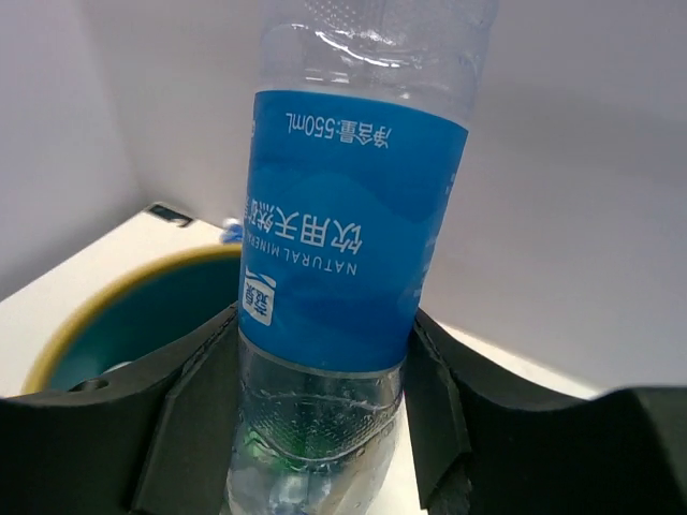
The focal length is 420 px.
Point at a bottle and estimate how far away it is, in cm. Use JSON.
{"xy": [366, 96], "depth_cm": 9.3}
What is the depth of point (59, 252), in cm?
77.9
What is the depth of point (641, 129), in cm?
39.5
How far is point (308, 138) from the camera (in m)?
0.097
